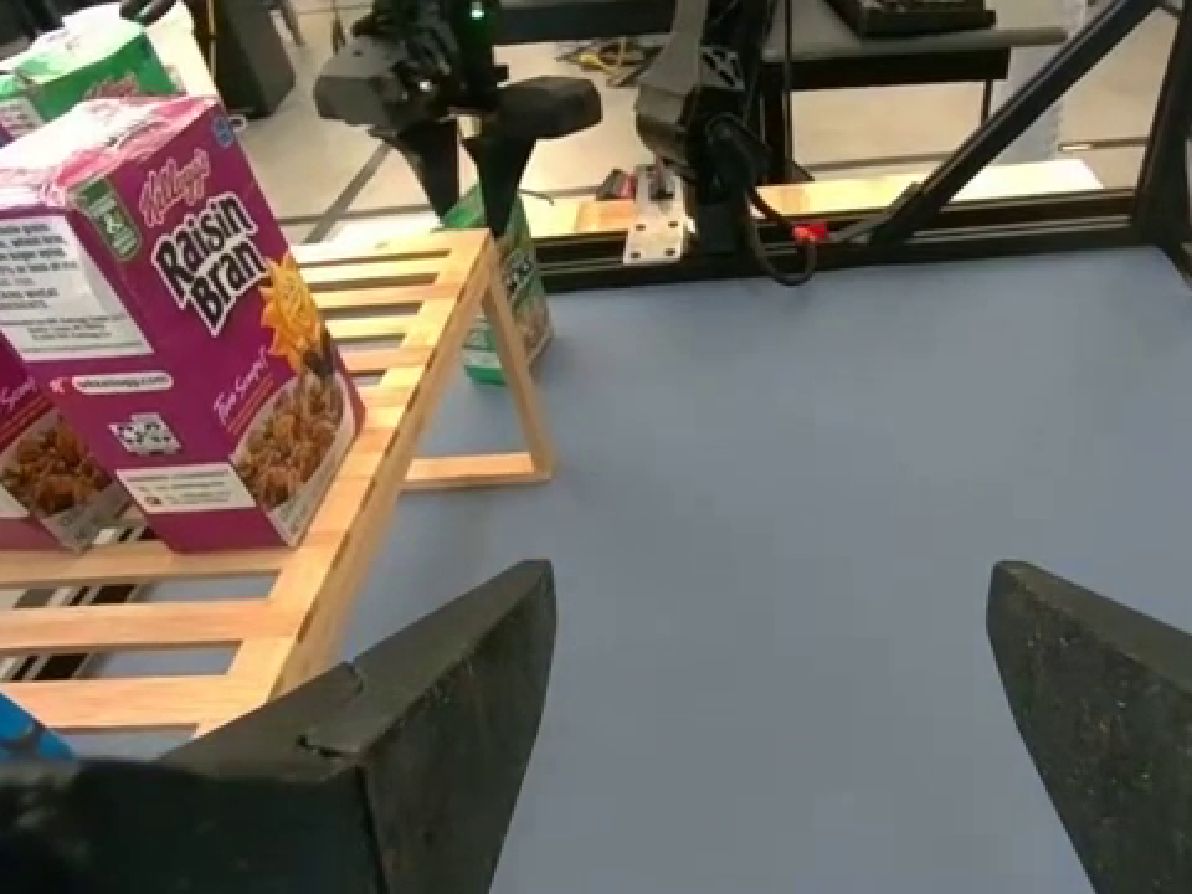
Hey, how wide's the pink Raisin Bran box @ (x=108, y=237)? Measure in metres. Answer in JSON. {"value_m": 0.080}
